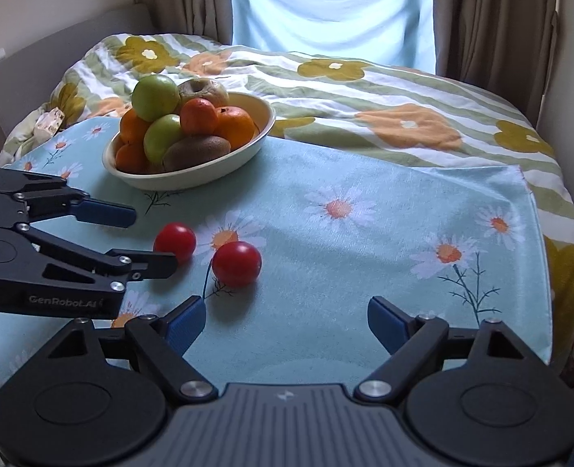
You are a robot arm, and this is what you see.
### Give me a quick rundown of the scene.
A table is covered with a light blue daisy-print cloth, with a striped floral fabric behind it. A pale bowl piled with fruit- and vegetable-like items sits toward the back left, and two small red round items lie on the cloth in front of it. Black gripper parts show at the left and bottom edges.

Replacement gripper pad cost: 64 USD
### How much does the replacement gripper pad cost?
The replacement gripper pad costs 64 USD.

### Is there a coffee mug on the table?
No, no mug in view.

### How do the point located at (403,99) and point (360,56) compare, which is closer to the camera?
The point located at (403,99)

### How far is the point located at (50,122) from where the picture was taken?
837 millimeters

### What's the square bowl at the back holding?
It's round, and it holds fruit-like items.

### how far away is the blue daisy cloth located at (362,230) from the camera in this shot
233 millimeters

### Need depth of the cream bowl located at (258,138) from the camera.
271 millimeters

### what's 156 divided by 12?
13

